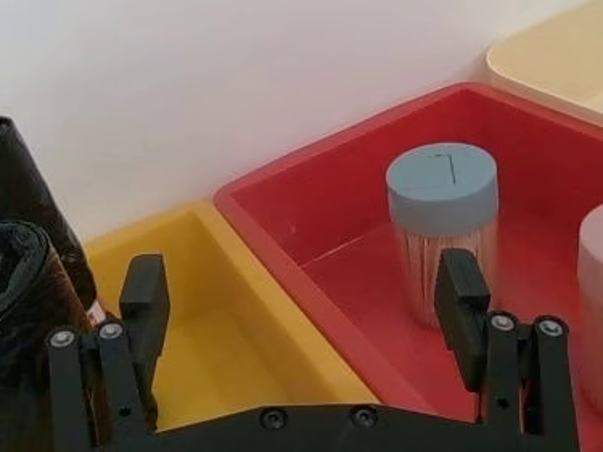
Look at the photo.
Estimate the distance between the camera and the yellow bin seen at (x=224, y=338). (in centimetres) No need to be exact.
From the lens, the yellow bin seen at (x=224, y=338) is about 35 cm away.

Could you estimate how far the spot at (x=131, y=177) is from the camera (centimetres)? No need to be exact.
The spot at (x=131, y=177) lies at roughly 34 cm from the camera.

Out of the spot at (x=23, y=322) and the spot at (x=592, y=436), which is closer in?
The spot at (x=23, y=322) and the spot at (x=592, y=436) differ in depth, and the closer of them is the spot at (x=23, y=322).

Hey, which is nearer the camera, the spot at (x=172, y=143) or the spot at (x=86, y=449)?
Between the spot at (x=172, y=143) and the spot at (x=86, y=449), the one closer to the camera is the spot at (x=86, y=449).

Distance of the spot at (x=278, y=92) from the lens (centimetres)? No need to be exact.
Seen from the camera, the spot at (x=278, y=92) lies at a depth of 36 cm.

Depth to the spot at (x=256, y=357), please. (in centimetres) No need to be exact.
The range from the camera to the spot at (x=256, y=357) is 34 cm.

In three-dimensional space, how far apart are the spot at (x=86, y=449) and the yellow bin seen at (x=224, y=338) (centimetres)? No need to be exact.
The vector from the spot at (x=86, y=449) to the yellow bin seen at (x=224, y=338) has a length of 23 cm.

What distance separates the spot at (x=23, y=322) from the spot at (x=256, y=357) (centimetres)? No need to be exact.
The distance separating the spot at (x=23, y=322) and the spot at (x=256, y=357) is roughly 21 cm.

